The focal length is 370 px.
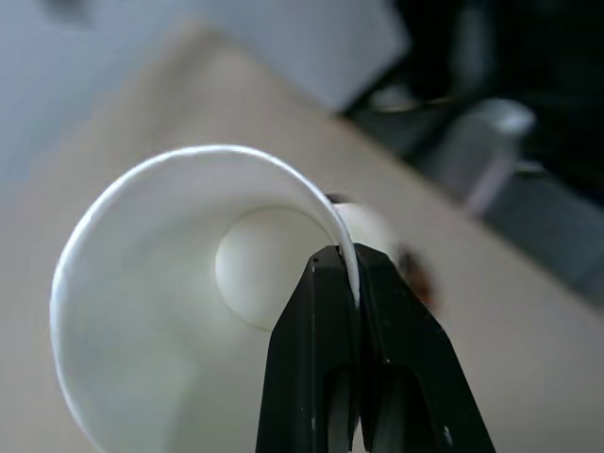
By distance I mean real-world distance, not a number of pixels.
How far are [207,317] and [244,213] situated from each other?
0.134 feet

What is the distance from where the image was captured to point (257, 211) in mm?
136

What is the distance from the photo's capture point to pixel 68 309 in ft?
0.254

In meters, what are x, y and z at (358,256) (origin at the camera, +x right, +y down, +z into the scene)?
(0.012, 0.006, 0.079)

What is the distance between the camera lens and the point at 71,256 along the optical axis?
0.076 metres

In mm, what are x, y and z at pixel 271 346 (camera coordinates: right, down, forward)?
(-6, 20, 64)

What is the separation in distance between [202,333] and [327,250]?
0.227 ft

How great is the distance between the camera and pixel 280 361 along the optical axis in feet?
0.200

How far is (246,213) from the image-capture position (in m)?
0.137

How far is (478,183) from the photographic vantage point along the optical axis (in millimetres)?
491

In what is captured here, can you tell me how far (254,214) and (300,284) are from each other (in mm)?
68

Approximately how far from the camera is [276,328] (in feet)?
0.218

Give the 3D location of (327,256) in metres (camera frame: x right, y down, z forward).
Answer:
(0.005, 0.006, 0.082)

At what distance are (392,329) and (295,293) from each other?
1.9cm

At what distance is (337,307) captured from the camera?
66 mm

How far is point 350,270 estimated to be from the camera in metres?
0.074
